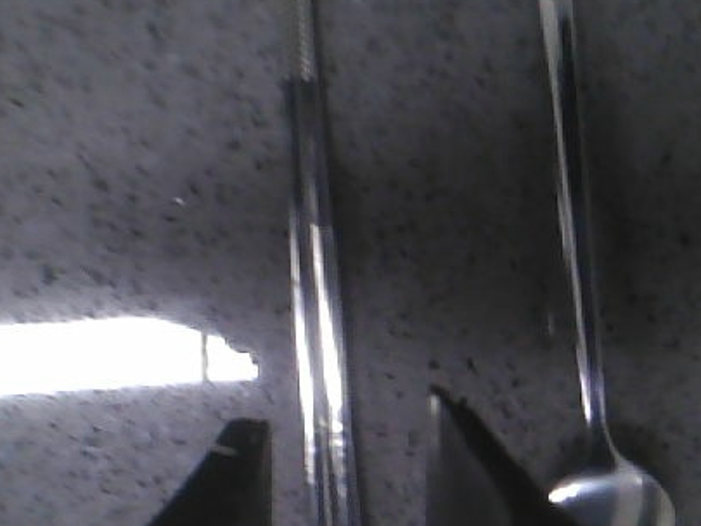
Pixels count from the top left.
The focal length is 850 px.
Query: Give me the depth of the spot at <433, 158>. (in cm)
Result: Estimated at 20.0 centimetres.
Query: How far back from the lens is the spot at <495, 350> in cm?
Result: That's 20.7 centimetres.
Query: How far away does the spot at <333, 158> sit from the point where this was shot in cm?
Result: Estimated at 19.8 centimetres.
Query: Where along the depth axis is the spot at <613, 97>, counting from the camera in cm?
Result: Approximately 20.1 centimetres.
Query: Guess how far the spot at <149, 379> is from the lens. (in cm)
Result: That's 20.3 centimetres.
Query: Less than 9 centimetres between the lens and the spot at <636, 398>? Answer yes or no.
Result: No.
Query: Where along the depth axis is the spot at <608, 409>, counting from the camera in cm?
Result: Looks like 21.1 centimetres.
